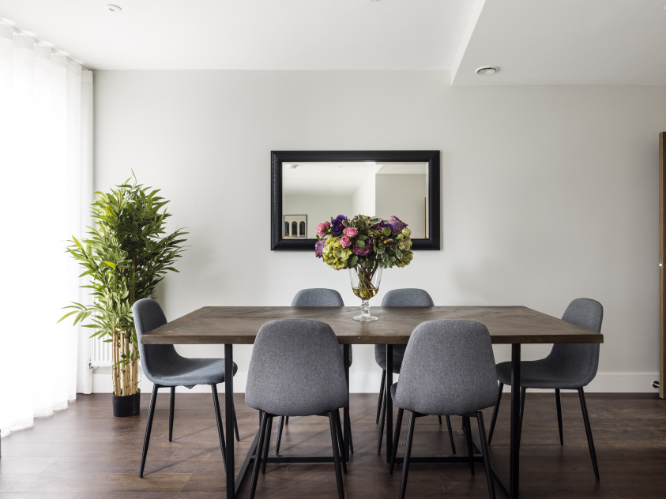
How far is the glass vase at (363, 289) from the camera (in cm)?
262.3
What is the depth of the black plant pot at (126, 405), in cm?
333.0
